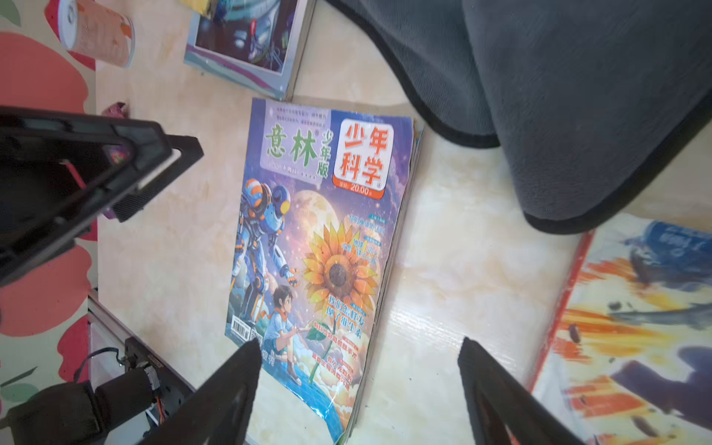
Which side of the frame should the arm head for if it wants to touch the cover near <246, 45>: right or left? left
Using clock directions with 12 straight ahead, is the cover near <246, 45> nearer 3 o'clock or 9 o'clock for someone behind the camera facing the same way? 9 o'clock
